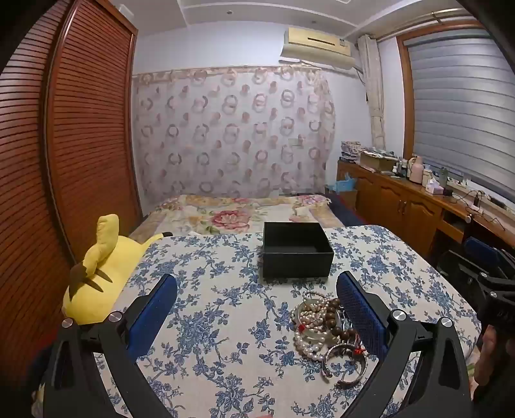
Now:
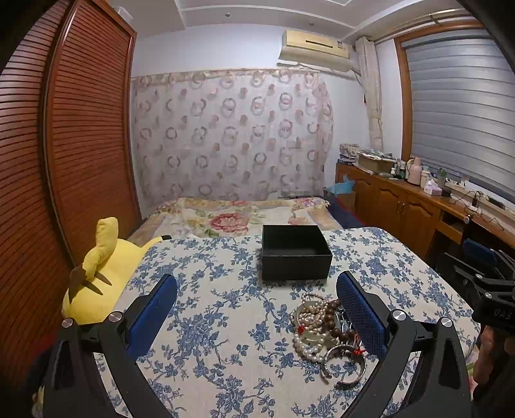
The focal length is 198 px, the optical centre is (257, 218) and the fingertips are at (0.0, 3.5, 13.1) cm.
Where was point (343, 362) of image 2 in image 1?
[343, 361]
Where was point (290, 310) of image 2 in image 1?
[291, 308]
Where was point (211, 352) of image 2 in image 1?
[211, 350]
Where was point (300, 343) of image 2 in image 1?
[301, 342]
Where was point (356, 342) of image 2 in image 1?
[357, 341]
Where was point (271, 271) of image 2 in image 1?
[272, 269]
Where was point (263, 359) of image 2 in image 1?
[263, 358]
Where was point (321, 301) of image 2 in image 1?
[322, 299]
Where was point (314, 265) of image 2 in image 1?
[315, 262]
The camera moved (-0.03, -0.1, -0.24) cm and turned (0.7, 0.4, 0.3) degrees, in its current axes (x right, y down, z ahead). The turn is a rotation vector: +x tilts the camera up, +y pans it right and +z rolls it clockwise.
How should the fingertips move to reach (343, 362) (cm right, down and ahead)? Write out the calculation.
Match in image 1: (343, 361)
Lens distortion: too large to triangulate
Depth ≈ 19.3 cm
Right of the camera ≈ 11.4 cm
Down from the camera ≈ 19.0 cm
From the fingertips = (right, down, depth) - fingertips = (11.4, 19.0, 19.3) - (0.0, 3.5, 13.1) = (11.4, 15.5, 6.2) cm
Between the fingers? no
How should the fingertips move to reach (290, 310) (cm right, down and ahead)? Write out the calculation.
Match in image 1: (291, 308)
Lens distortion: small
Corrected for the turn = (291, 308) rotated by (-0.7, -0.4, -0.3) degrees = (290, 311)
Shift in y = 311 - 310 = 1 px, too small to triangulate
Depth ≈ 29.3 cm
Right of the camera ≈ 5.3 cm
Down from the camera ≈ 14.7 cm
From the fingertips = (right, down, depth) - fingertips = (5.3, 14.7, 29.3) - (0.0, 3.5, 13.1) = (5.3, 11.2, 16.2) cm
Between the fingers? no
